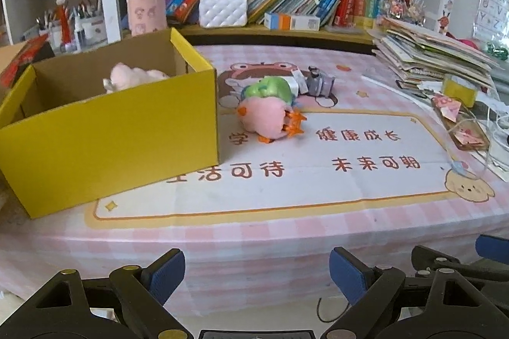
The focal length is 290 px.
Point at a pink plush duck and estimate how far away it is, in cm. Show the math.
Pixel: (267, 116)
Edge pixels: (242, 100), (293, 135)
Size in pixels = sqrt((293 - 242)^2 + (135 - 100)^2) = 62 px
True size: about 8.3 cm
Distance from the camera = focal length * true size / size in pixels = 290 * 8.3 / 62 = 38.8 cm
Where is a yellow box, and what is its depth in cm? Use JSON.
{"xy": [68, 144], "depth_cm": 22.9}
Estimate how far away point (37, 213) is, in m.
0.257
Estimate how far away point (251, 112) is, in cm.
36.6
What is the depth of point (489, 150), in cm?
39.4
